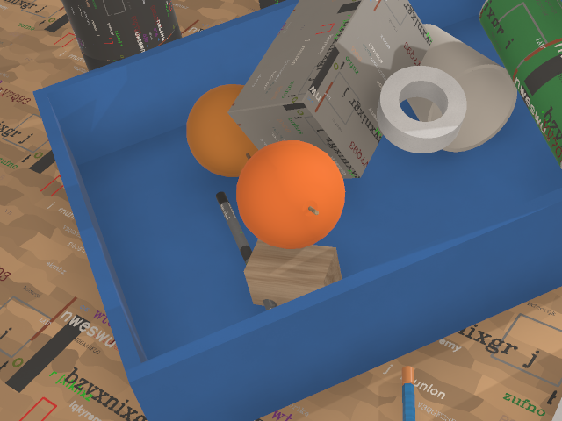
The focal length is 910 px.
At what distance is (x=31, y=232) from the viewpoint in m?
0.688

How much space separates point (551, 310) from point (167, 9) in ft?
1.338

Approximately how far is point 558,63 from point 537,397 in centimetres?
21.3

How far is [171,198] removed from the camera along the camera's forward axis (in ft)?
2.245

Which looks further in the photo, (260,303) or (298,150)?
(260,303)

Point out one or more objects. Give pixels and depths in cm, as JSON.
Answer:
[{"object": "block", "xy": [290, 272], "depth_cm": 56.6}]

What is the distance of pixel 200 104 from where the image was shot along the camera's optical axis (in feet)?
2.149

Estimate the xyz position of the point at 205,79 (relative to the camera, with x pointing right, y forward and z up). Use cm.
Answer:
(-6.0, 72.8, 10.5)

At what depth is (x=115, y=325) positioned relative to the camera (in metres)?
0.504

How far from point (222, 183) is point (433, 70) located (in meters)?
0.182

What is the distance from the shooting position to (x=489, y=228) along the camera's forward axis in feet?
1.670

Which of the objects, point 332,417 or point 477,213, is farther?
point 477,213

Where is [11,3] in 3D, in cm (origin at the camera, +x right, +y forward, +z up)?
(-28.1, 95.6, 21.6)

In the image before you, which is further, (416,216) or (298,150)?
(416,216)

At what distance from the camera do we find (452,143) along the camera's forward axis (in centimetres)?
66.4

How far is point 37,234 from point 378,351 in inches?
11.39

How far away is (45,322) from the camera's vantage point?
0.619m

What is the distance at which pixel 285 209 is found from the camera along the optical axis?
21.18 inches
